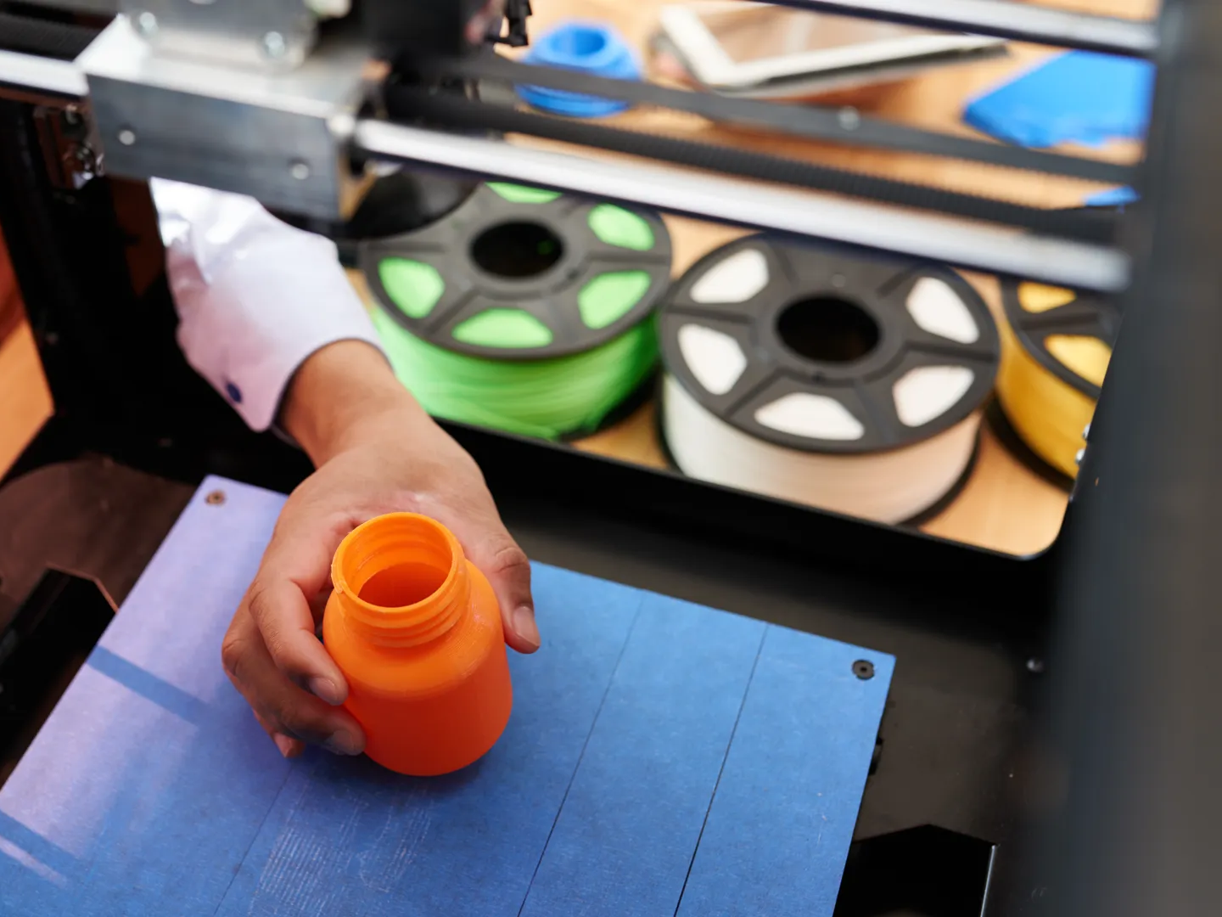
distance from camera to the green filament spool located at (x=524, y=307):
1.338 m.
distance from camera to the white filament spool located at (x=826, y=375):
1.282 m.
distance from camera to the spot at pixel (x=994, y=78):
1.583 m.
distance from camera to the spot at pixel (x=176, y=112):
0.761 m.
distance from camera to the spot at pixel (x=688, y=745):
1.036 m.
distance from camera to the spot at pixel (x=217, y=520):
1.164 m.
